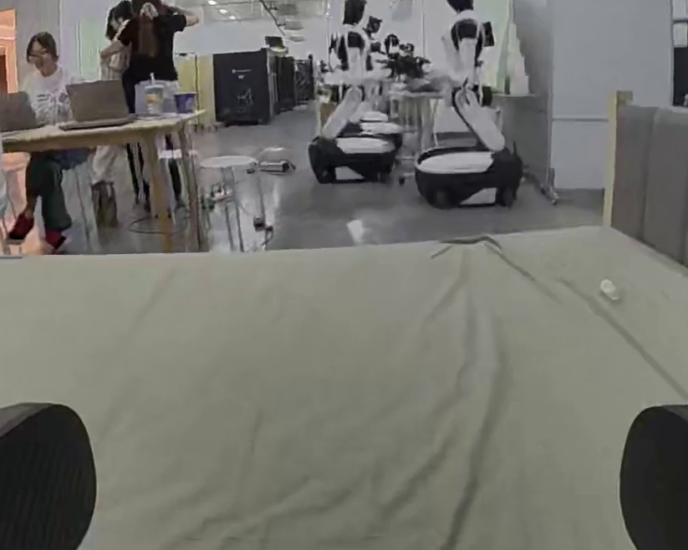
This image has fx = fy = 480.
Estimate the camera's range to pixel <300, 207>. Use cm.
326.8
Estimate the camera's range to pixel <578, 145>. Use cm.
290.1
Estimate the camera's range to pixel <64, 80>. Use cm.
247.1
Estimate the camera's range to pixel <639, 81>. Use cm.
266.6
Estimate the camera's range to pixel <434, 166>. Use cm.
298.4
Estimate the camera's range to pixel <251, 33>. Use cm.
720.2
